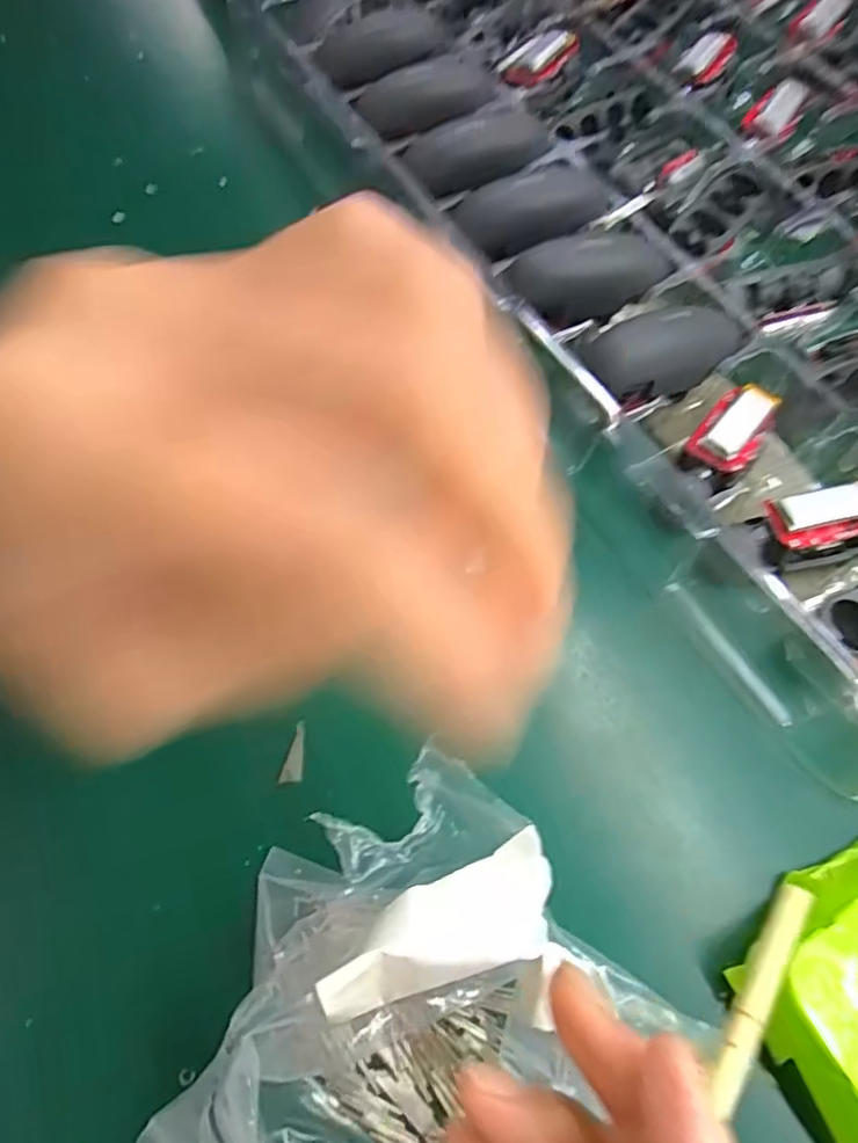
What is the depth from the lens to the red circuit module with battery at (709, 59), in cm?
34.7
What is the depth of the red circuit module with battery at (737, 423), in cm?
25.2
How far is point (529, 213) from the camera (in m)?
0.279
